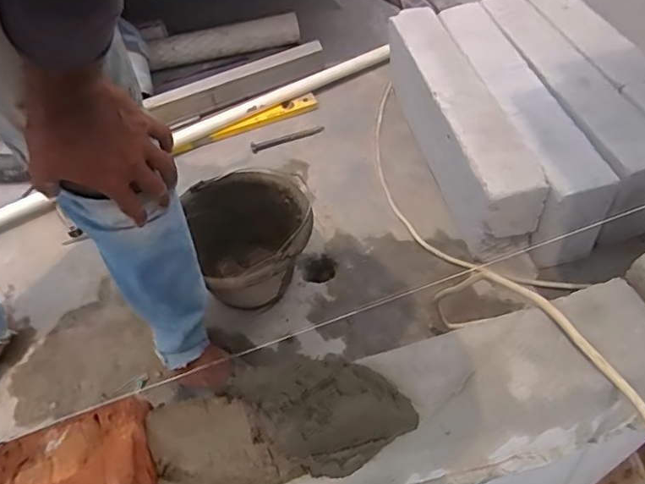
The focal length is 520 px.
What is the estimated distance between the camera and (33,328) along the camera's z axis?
3.243ft

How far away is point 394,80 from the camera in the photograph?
127.8 centimetres

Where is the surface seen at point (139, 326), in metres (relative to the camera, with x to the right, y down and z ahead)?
(-0.327, 0.151, 0.937)

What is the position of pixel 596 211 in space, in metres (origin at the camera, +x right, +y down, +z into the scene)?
(0.437, -0.047, 0.812)

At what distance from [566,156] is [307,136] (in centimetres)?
60.2

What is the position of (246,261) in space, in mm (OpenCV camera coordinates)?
(-152, 39, 1050)

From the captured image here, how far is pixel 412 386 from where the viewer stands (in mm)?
486

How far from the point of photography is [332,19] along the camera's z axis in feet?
4.853

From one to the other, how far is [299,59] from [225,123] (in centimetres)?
27.5

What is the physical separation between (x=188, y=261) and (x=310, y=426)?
0.357 meters

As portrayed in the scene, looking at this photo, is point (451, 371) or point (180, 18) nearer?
point (451, 371)

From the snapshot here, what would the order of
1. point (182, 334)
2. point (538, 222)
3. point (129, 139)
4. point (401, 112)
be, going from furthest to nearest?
point (401, 112) → point (538, 222) → point (182, 334) → point (129, 139)

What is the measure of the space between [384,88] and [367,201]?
348mm

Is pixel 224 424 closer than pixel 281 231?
Yes

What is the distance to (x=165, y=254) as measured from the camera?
0.688 metres

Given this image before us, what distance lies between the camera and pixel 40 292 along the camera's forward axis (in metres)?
1.041

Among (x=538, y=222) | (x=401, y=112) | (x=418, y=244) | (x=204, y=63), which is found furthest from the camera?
(x=204, y=63)

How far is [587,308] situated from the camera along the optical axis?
19.53 inches

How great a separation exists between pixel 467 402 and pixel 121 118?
422mm

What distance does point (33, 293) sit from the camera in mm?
1041

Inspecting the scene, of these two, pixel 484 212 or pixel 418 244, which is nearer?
pixel 484 212

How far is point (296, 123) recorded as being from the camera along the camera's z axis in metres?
1.259

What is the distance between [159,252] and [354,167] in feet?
1.948
